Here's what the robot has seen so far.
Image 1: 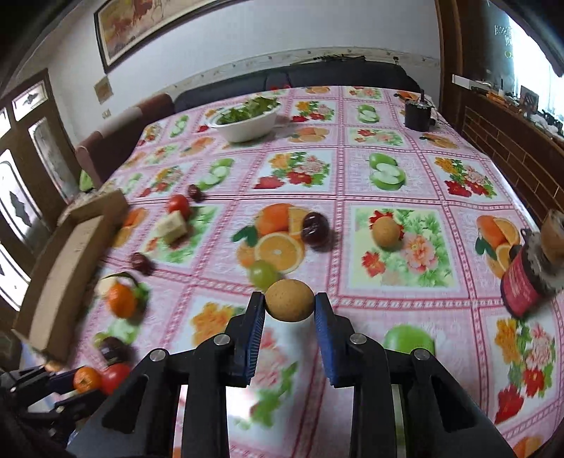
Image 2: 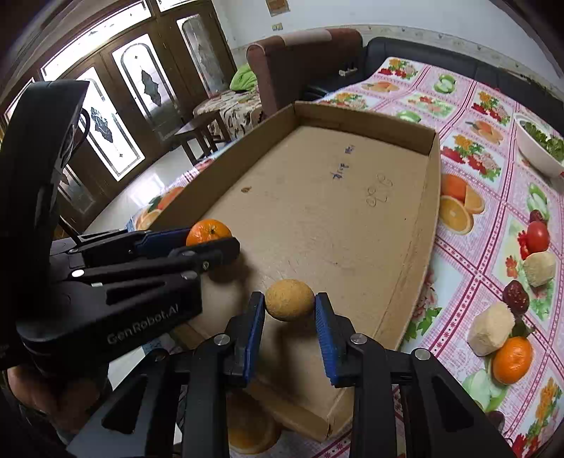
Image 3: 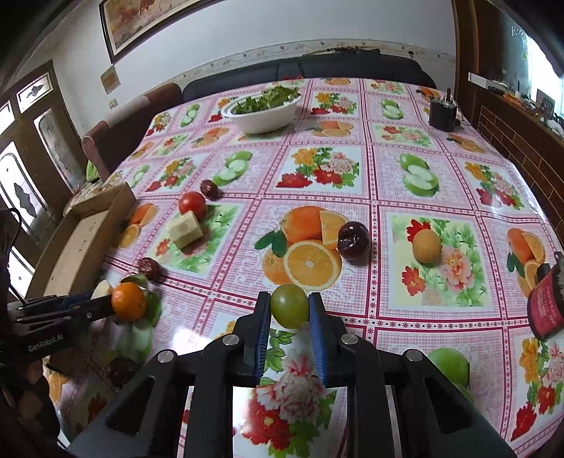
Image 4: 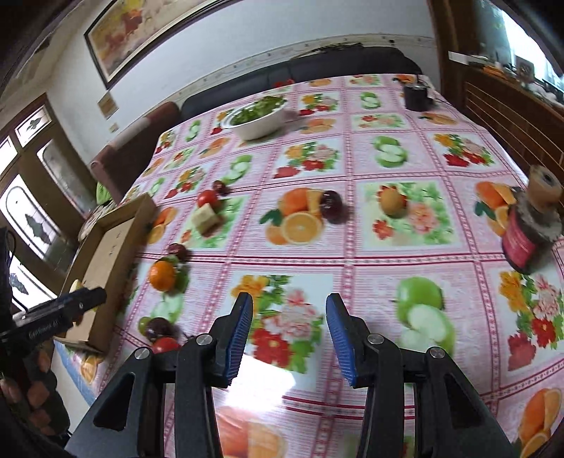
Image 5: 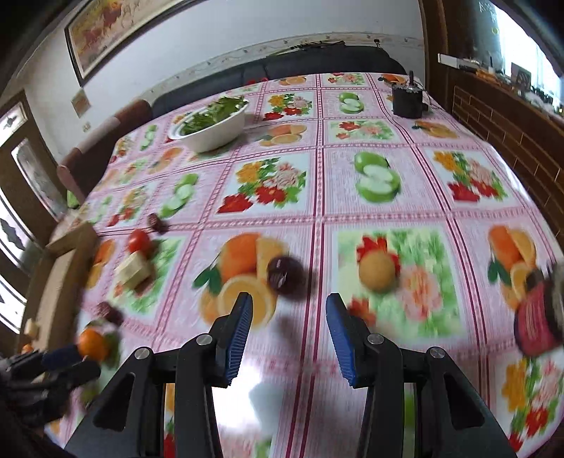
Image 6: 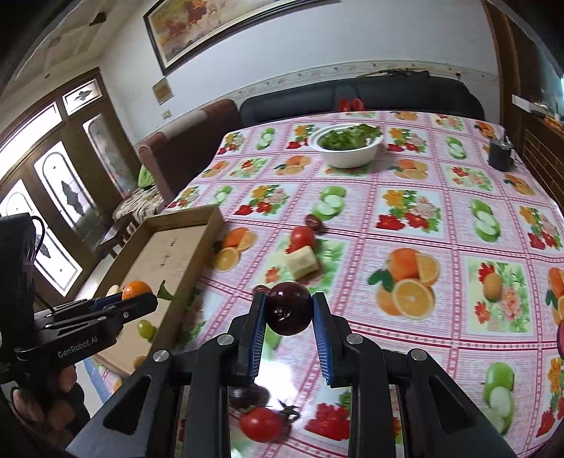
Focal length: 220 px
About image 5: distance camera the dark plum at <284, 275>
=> Around 136 mm.
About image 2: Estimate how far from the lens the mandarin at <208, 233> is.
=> That's 148 mm.
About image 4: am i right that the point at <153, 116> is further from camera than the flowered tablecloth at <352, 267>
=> Yes.
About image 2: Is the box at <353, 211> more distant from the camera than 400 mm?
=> No.
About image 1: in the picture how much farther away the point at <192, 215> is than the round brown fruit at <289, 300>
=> 141 mm more distance.
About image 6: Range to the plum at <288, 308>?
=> About 110 mm from the camera.
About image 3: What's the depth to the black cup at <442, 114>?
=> I'd say 272 mm.
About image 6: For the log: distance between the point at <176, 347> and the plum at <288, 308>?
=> Roughly 191 mm in a straight line.
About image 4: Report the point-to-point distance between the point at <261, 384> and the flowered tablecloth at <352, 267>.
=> They're about 120 mm apart.
